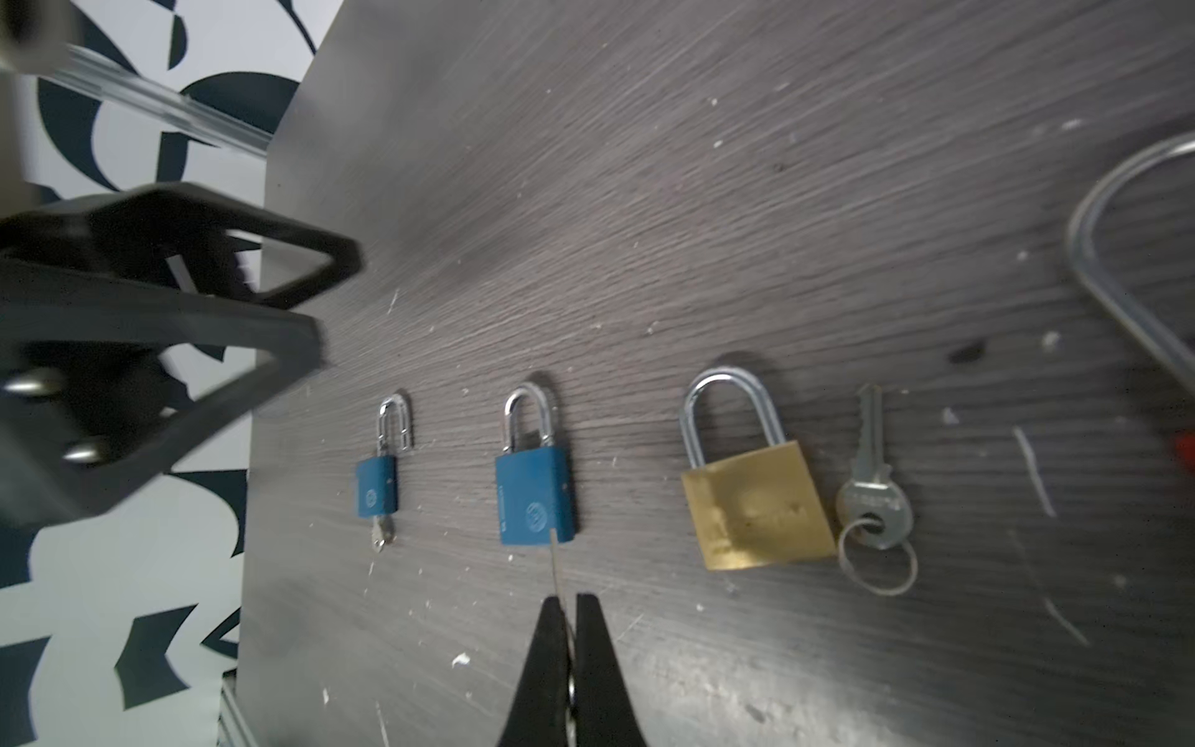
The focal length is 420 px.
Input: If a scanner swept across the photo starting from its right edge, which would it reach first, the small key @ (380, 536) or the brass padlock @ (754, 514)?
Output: The brass padlock
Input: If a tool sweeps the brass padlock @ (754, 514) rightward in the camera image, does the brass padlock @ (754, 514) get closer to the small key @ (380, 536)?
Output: No
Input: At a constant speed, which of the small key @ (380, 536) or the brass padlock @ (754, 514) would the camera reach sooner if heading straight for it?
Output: The brass padlock
